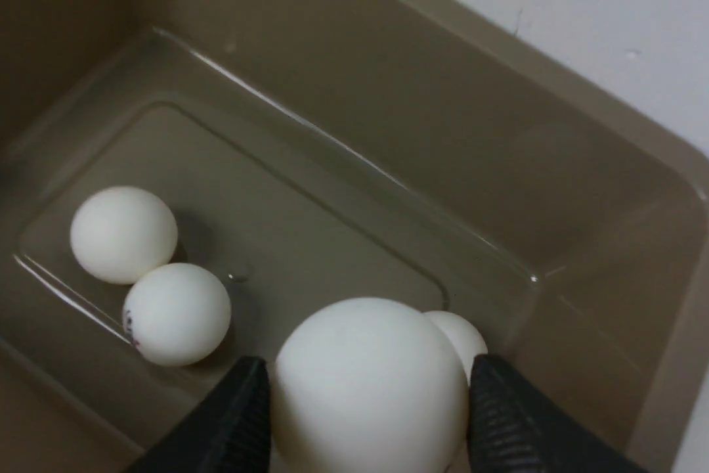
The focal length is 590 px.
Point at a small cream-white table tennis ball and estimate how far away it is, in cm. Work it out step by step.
Pixel: (368, 401)
Endpoints: (272, 385), (468, 385)
Span in the image = 468 − 272 = 196 px
Actual span ≈ 3.6 cm
Distance from the camera = focal length × actual span ÷ span in the image = 590 × 3.6 ÷ 196 = 10.8 cm
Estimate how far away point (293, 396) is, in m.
0.105
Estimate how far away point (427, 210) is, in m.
0.298
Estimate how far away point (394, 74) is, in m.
0.255
